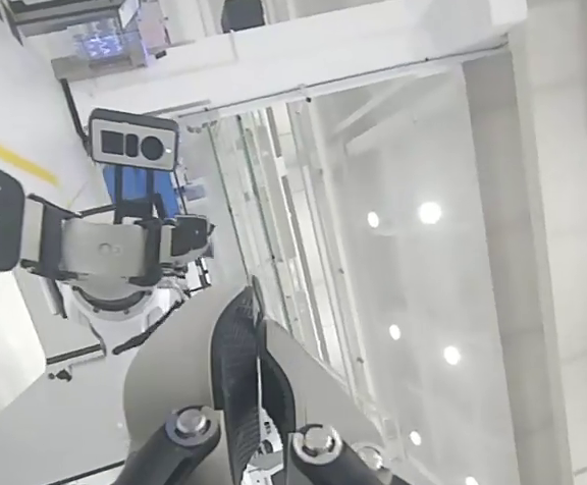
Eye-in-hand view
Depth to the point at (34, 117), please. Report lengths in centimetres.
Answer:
288.1 centimetres.
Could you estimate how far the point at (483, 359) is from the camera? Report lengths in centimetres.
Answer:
407.4 centimetres.
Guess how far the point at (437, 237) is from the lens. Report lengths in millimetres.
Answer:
4291 millimetres.
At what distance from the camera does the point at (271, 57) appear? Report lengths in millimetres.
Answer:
3774 millimetres.
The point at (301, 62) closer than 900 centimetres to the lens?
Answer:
Yep.
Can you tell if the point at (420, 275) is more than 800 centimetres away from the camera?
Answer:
Nope.
